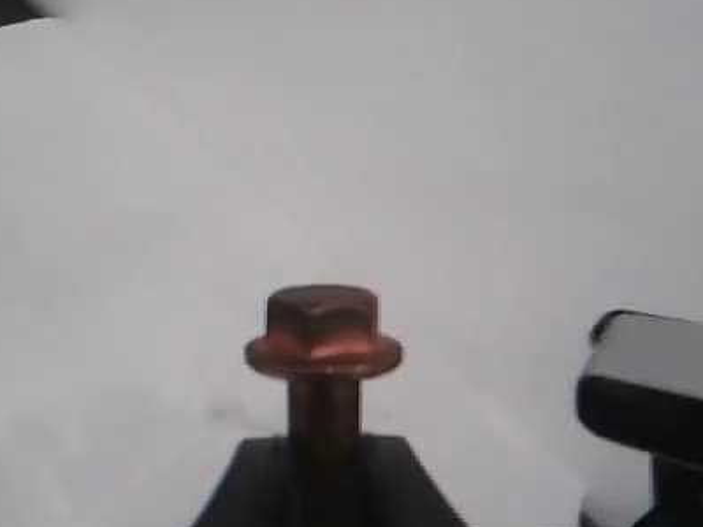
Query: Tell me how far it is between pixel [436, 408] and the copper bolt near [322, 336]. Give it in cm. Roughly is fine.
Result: Around 56 cm
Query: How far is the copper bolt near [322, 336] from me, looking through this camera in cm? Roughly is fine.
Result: Around 10 cm
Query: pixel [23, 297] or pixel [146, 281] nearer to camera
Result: Pixel [23, 297]
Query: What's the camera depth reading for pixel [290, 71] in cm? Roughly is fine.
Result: Around 66 cm
